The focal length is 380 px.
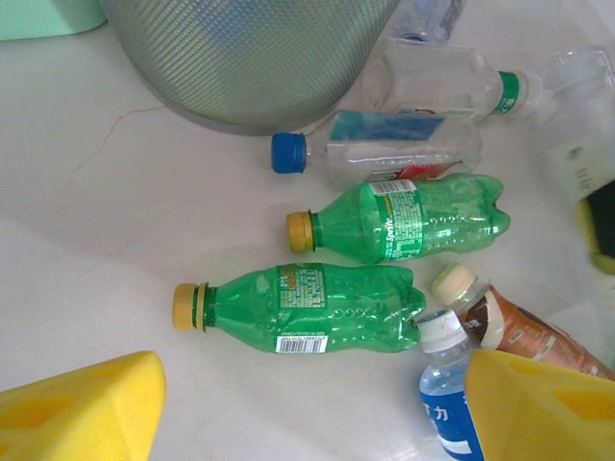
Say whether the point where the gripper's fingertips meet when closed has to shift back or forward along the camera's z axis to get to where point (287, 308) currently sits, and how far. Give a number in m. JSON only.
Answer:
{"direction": "forward", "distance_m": 0.131}

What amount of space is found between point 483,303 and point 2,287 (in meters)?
0.338

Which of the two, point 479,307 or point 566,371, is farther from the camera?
point 479,307

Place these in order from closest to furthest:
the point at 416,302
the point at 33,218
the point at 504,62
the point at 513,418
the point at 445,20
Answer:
the point at 513,418, the point at 416,302, the point at 33,218, the point at 445,20, the point at 504,62

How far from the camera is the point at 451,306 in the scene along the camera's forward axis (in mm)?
287

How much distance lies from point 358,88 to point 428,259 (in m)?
0.164

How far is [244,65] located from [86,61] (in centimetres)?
16.2

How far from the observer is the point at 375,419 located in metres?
0.274

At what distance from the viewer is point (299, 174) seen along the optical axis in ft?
1.031

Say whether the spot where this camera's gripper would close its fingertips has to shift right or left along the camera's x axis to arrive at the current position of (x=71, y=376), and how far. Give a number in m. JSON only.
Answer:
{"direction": "left", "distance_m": 0.051}

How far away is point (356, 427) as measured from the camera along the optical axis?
27.0cm

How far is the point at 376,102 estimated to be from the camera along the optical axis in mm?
313

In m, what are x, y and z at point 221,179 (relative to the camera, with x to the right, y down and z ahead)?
(-0.069, -0.040, 0.300)

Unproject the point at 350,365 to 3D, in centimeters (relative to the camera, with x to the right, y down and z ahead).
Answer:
(3.1, 10.1, 28.1)

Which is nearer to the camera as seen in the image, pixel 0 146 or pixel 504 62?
pixel 0 146

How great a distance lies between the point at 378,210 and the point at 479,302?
105 millimetres

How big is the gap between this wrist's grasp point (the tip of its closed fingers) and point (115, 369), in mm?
45

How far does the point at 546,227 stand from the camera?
0.344m

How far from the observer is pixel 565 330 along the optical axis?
320 millimetres

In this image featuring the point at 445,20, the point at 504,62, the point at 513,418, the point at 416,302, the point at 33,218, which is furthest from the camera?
the point at 504,62

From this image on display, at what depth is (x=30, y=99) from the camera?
28.9cm

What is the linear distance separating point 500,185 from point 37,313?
34.3 cm

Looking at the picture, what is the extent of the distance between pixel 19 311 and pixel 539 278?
405 mm

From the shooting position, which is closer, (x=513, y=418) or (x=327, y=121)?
(x=513, y=418)

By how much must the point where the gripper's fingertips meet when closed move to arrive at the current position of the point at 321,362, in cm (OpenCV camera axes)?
(0.8, 6.3, 18.4)

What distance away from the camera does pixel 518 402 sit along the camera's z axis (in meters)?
0.071

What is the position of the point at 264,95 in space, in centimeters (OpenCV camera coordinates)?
(-3.0, -9.5, 26.5)
